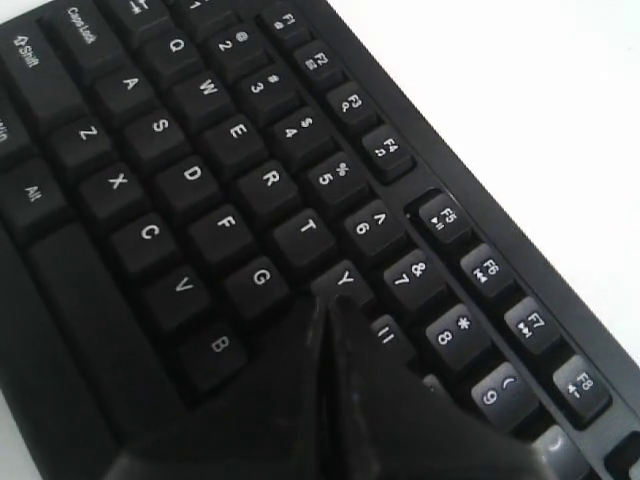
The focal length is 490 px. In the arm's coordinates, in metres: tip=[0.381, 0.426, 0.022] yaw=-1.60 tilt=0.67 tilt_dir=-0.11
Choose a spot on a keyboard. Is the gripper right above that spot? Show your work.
Keyboard: pixel (190, 179)
Going straight down, the gripper lands at: (321, 360)
Error right in the image: about -0.039 m
Error up in the image: about 0.050 m
Image right, in the arm's axes = (cos(yaw), sin(yaw)) = (cos(-1.60), sin(-1.60)) = (-0.029, -1.000)
Image up, in the arm's axes = (-sin(yaw), cos(yaw)) = (1.000, -0.029)
Move = error right * image right + error up * image up = -0.039 * (-0.029, -1.000) + 0.050 * (1.000, -0.029) = (0.051, 0.038) m
New position = tip + move = (0.381, 0.426) + (0.051, 0.038) = (0.432, 0.464) m
Length of the move = sqrt(0.051^2 + 0.038^2) = 0.064 m
Lined up (within 0.02 m)? 0.064 >= 0.02, so no
